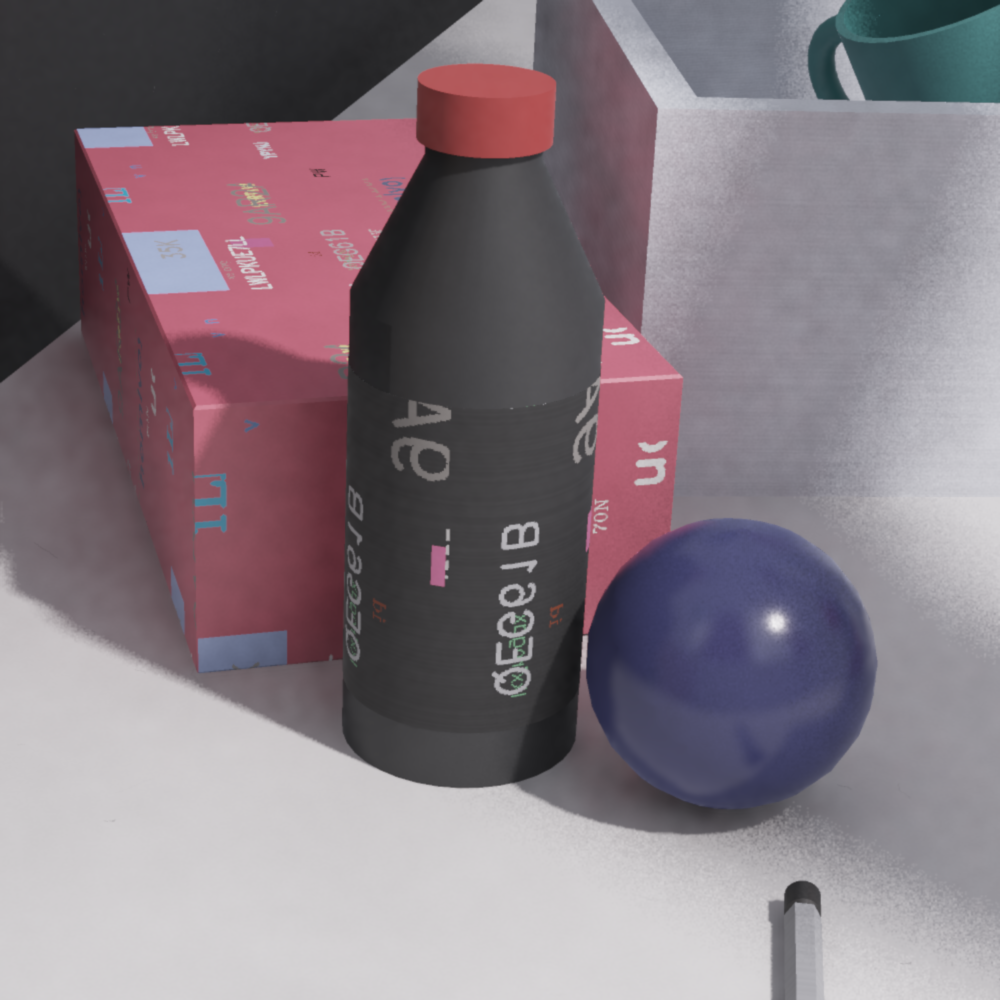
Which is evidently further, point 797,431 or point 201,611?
point 797,431

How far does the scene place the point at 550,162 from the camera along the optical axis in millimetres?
872

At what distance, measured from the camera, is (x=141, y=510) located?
0.66 m

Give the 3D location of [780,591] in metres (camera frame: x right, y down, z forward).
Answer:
(0.061, 0.020, 0.491)

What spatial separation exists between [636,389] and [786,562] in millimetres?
90

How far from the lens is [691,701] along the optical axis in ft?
1.60

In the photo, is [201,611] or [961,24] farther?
[961,24]

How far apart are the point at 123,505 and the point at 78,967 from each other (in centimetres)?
22.5

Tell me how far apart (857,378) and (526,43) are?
59.6cm

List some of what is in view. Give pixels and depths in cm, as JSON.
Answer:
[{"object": "ball", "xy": [731, 663], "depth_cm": 48.5}]

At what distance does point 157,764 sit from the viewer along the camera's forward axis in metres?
0.53

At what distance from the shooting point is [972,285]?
0.67 meters

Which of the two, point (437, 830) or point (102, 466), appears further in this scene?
point (102, 466)

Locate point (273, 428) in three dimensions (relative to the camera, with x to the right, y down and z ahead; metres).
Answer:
(-0.055, -0.017, 0.548)

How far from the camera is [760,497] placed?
686 millimetres

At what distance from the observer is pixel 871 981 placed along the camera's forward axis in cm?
46.5

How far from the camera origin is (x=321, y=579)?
22.40 inches

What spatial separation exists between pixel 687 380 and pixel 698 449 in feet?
0.07
